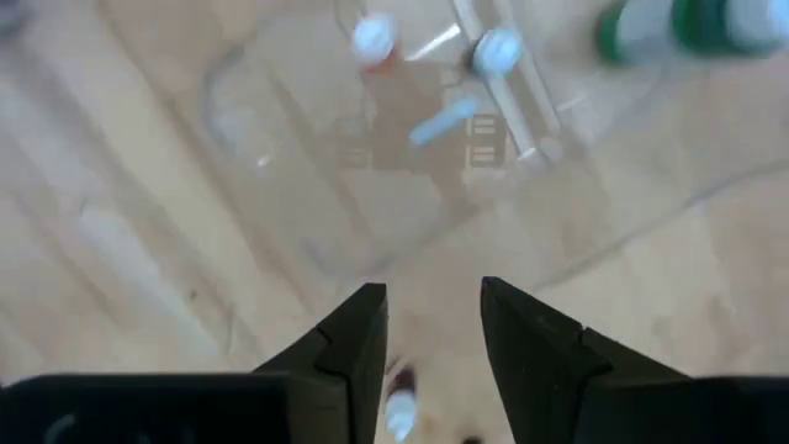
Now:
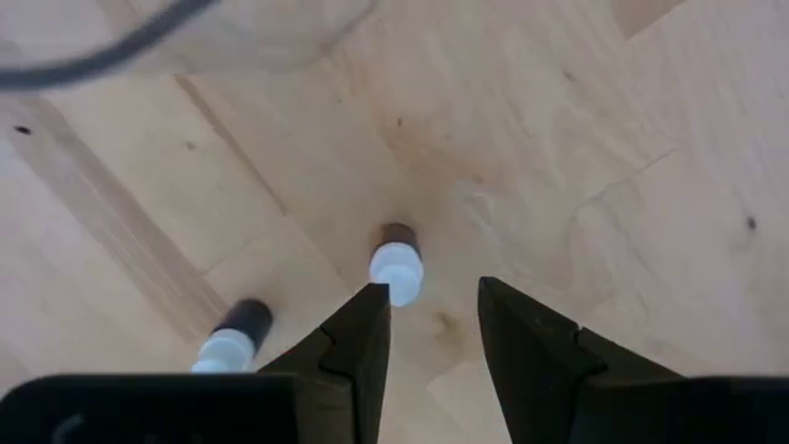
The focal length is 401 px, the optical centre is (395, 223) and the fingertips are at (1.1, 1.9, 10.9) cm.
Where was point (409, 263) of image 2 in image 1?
[407, 409]
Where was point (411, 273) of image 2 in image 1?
[408, 416]
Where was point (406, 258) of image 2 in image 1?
[405, 405]
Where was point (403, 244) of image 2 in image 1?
[404, 391]
